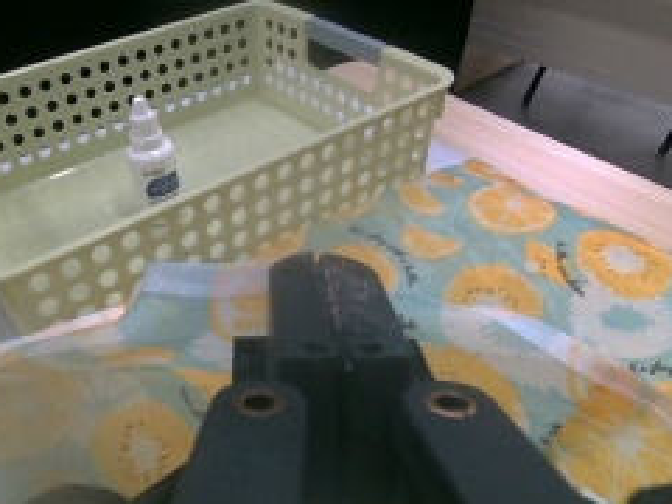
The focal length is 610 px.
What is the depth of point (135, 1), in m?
0.976
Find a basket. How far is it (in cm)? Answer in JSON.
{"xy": [236, 71], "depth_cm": 51.2}
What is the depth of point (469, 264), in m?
0.328
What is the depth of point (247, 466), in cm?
6.2
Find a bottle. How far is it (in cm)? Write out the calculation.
Location: (149, 149)
Edge pixels: (126, 154), (172, 145)
Apparent size = √((172 − 126)² + (154 − 145)²) = 47 px
Physical size ≈ 2.9 cm
Depth = focal length × physical size ÷ apparent size = 610 × 2.9 ÷ 47 = 37.6 cm
